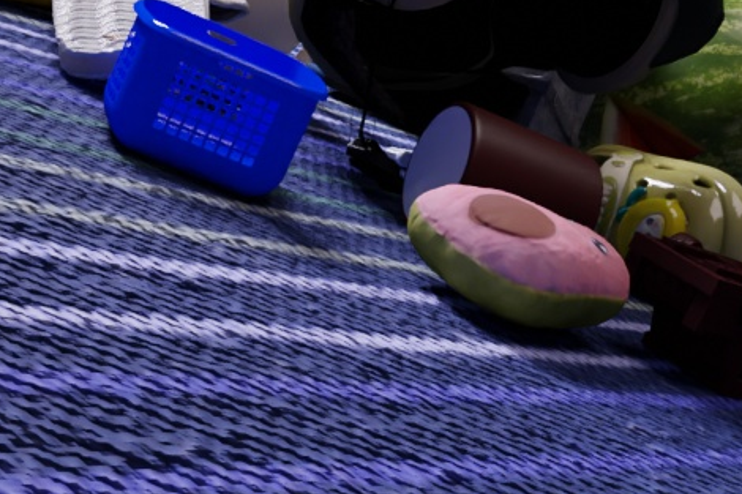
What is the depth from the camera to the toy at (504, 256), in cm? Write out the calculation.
Edge pixels: (407, 212), (623, 306)
Physical size across the line of sight ≈ 10.8 cm
Size in pixels = √((623 - 407)² + (306 - 212)²) = 236 px
Focal length ≈ 1450 px
Distance from the camera = focal length · physical size / size in pixels = 1450 · 10.8 / 236 = 66.4 cm
